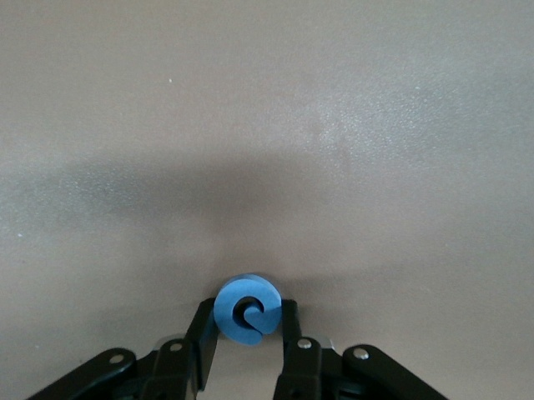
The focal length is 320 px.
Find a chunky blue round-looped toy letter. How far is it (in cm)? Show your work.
Location: (254, 318)
Opposite edges: (233, 339), (263, 278)
Size in the image = sqrt((263 - 233)^2 + (339 - 278)^2) = 68 px
Real size ≈ 3.2 cm
Distance = focal length * real size / size in the image = 320 * 3.2 / 68 = 15.1 cm
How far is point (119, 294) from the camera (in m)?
0.157
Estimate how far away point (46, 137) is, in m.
0.148
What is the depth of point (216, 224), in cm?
15.3
